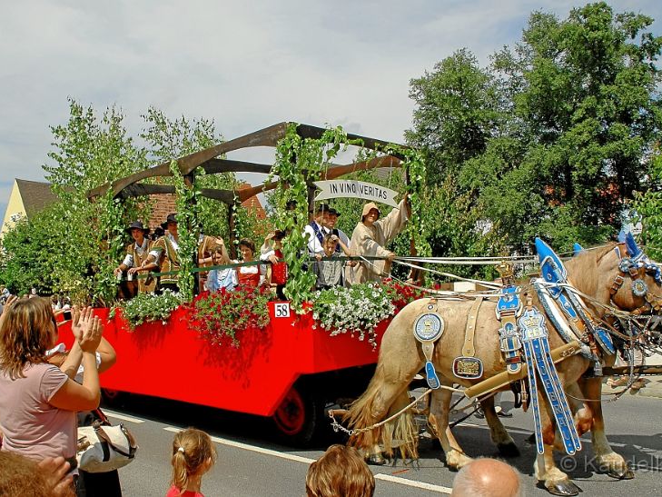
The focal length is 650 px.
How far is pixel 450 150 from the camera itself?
33.5 meters

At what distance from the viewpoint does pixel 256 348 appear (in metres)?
6.76

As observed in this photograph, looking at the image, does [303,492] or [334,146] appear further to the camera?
[334,146]

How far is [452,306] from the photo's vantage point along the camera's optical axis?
606 centimetres

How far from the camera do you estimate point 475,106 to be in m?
33.0

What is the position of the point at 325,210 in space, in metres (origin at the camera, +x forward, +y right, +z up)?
(8.00, -0.07, 0.47)

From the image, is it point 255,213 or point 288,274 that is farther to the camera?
point 255,213

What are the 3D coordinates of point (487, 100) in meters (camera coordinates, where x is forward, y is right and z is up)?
(33.21, 7.96, 7.54)

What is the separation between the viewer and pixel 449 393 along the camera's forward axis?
607 centimetres

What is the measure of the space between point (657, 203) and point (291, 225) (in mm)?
6996

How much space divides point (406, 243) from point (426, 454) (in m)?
4.88

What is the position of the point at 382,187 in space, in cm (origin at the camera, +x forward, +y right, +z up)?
(729, 58, 68)

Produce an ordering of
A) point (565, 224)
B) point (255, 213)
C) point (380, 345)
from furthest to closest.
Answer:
point (565, 224) → point (255, 213) → point (380, 345)

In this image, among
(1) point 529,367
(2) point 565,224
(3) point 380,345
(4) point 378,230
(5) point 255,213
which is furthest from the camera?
(2) point 565,224

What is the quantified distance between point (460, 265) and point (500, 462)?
11469 millimetres

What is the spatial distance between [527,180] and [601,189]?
3.03m

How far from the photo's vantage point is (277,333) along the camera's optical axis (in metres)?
6.53

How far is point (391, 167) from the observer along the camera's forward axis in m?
7.85

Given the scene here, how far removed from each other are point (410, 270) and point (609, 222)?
2304 centimetres

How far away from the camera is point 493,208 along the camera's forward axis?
27155 mm

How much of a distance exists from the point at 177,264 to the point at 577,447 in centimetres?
609

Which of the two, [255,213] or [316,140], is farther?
[255,213]

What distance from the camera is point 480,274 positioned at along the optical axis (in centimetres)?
1467
